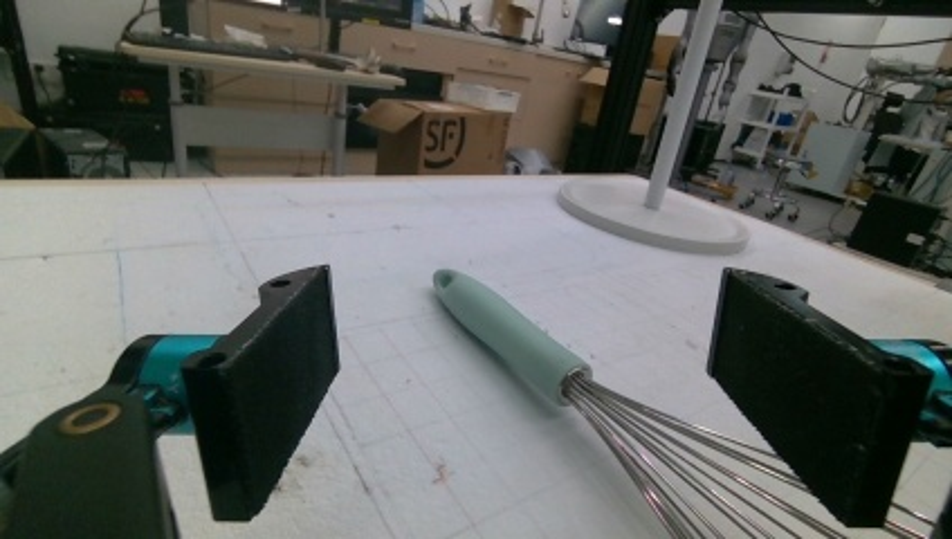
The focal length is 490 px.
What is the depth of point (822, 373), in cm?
7.1
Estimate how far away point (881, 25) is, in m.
3.806
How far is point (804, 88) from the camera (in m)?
4.183
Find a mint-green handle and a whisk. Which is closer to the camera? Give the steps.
Mint-green handle: at (537, 358), depth ≈ 22.7 cm
Whisk: at (708, 479), depth ≈ 20.1 cm
Depths: 20.1 < 22.7
Closer: whisk
